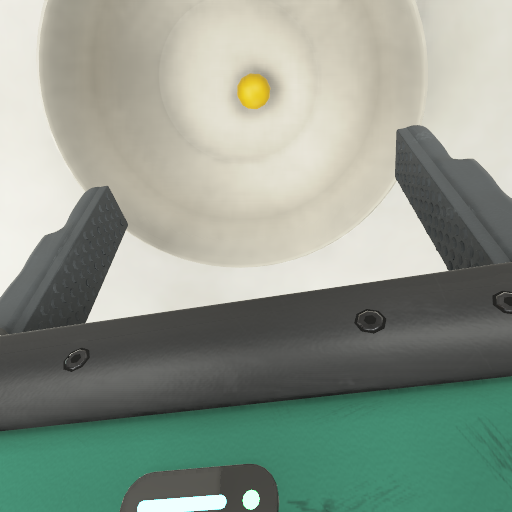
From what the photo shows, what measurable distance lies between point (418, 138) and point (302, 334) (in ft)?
0.314

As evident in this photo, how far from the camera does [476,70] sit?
0.231 metres

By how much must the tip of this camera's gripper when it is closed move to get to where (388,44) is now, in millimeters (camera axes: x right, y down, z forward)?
(65, -71, 31)

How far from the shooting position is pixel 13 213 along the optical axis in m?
0.299

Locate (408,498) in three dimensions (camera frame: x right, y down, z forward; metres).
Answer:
(0.016, 0.026, 0.041)

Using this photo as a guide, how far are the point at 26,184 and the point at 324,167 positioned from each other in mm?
218

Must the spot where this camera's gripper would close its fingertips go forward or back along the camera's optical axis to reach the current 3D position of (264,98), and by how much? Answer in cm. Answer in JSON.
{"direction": "forward", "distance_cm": 6.9}

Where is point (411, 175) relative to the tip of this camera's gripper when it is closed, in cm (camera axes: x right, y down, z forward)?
(5.4, 0.3, -2.3)

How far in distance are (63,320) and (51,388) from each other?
0.054 meters

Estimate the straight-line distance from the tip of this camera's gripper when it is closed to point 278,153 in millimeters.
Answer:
117

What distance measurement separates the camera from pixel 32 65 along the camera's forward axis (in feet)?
0.754

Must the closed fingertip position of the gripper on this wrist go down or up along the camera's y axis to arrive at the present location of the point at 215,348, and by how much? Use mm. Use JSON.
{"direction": "down", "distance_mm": 45}

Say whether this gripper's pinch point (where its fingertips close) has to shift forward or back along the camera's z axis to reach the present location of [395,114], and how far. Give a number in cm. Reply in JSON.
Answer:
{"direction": "forward", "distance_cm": 4.6}

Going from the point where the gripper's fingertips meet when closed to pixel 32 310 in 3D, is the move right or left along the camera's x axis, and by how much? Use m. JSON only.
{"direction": "left", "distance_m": 0.057}

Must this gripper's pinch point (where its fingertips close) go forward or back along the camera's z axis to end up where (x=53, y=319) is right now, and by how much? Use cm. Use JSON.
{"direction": "back", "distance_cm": 4.4}

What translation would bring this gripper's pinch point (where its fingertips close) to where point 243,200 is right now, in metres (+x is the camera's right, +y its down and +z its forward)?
(-0.007, -0.009, 0.115)

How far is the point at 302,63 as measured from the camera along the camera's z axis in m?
0.223

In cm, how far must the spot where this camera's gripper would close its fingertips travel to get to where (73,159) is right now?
10.6

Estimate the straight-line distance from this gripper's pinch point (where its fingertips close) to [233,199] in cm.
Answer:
11.6

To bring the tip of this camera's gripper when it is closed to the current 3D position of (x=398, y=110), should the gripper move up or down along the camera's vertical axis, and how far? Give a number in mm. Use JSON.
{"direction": "up", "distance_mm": 44}
